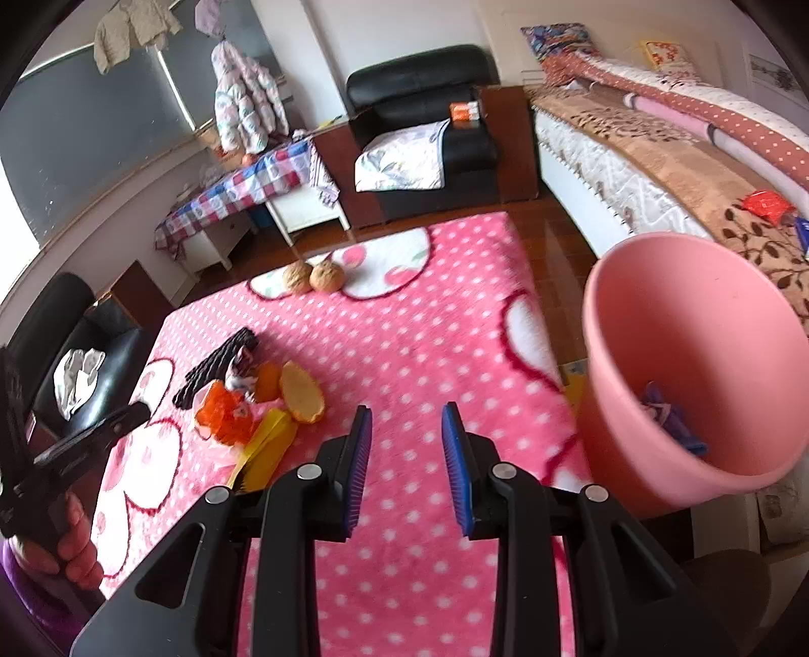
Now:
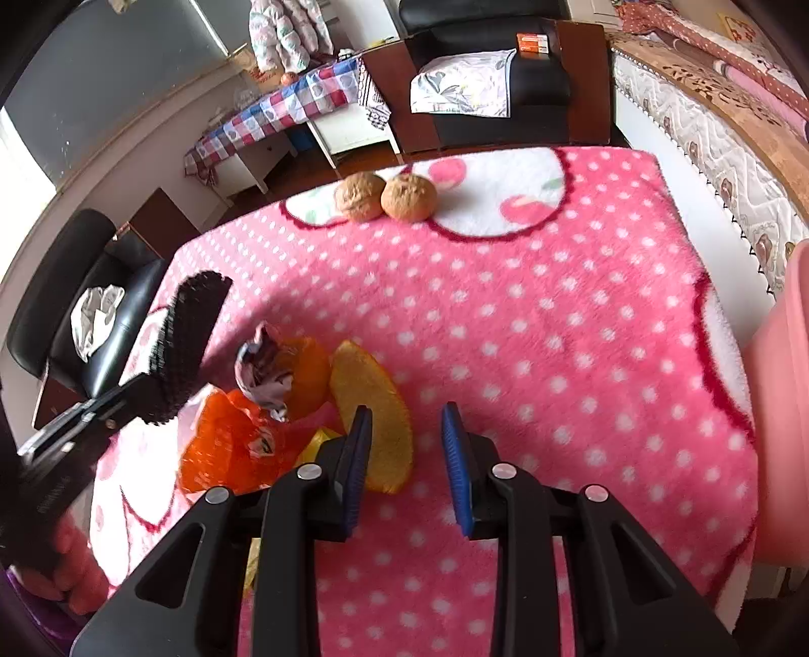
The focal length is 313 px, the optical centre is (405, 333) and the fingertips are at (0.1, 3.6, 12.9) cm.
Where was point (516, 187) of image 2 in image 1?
[396, 260]
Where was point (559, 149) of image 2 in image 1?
[428, 227]
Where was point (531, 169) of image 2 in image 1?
[407, 246]
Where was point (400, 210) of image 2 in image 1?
[321, 285]
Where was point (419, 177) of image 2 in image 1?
[333, 262]
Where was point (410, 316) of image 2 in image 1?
[325, 348]
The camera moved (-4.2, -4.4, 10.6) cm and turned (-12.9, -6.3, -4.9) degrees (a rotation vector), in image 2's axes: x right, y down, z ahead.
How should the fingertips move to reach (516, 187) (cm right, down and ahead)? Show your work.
Match in image 1: (396, 260)
Lens distortion: too large to triangulate
Depth by eye ≈ 18.6 cm
Right of the camera ≈ 7.5 cm
Down from the camera ≈ -9.9 cm
From the fingertips = (right, down, depth) - fingertips = (7.5, -9.9, 18.6) - (0.1, 3.6, 12.9) = (7.4, -13.5, 5.7) cm
Is that point where the fingertips would close? no
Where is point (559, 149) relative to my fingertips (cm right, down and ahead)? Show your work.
Match in image 1: (428, 227)
Lens distortion: too large to triangulate
Depth by eye ≈ 18.2 cm
Right of the camera ≈ 11.5 cm
Down from the camera ≈ -13.7 cm
From the fingertips = (right, down, depth) - fingertips = (11.5, -13.7, 18.2) - (0.1, 3.6, 12.9) = (11.4, -17.3, 5.3) cm
Is that point where the fingertips would close? no
